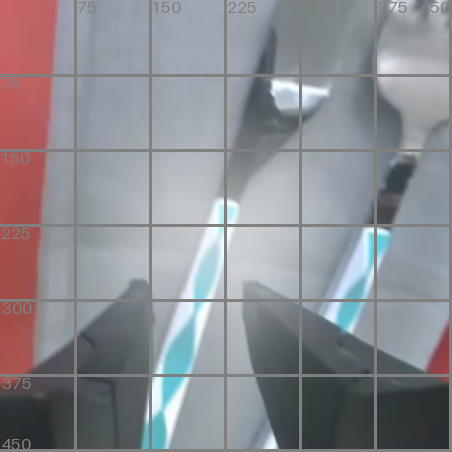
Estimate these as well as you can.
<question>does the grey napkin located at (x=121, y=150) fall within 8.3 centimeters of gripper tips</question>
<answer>Yes.</answer>
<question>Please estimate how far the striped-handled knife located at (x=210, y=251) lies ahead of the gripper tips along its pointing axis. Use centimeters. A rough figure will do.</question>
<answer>Approximately 1 centimeter.</answer>
